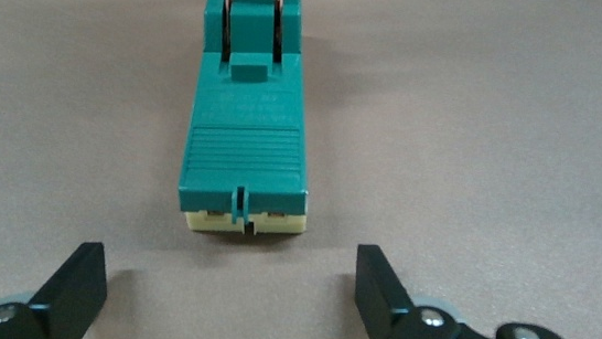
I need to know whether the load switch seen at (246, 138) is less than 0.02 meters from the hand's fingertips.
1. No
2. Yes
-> 1. No
